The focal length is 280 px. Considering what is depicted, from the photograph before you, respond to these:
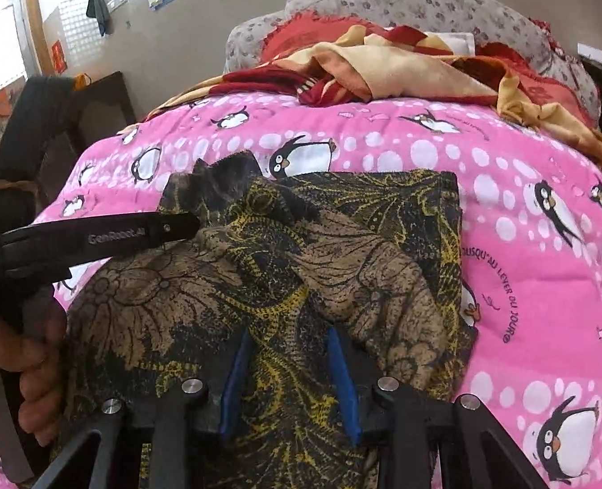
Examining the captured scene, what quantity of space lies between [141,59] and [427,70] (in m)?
1.609

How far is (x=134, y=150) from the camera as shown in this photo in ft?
0.931

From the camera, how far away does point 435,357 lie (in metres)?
0.084

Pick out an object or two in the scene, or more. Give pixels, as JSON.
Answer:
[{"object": "grey flowered pillow", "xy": [396, 2]}]

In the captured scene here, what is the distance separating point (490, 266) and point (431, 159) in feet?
0.243

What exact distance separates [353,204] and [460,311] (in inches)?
3.12

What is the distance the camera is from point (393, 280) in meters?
0.109

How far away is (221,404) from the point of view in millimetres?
66

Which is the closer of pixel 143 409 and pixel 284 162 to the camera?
pixel 143 409

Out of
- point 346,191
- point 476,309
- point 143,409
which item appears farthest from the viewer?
point 346,191

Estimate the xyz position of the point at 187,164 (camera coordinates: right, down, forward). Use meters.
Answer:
(-0.106, -0.077, 0.236)

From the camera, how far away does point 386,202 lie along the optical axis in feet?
0.474

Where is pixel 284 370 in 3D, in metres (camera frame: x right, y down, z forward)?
(-0.005, 0.044, 0.090)

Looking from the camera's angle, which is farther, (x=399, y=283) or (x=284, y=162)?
(x=284, y=162)

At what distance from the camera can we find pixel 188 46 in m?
1.035

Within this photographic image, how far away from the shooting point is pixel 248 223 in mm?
155

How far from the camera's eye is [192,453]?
4.6 centimetres

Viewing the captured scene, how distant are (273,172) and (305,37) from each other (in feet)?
1.934
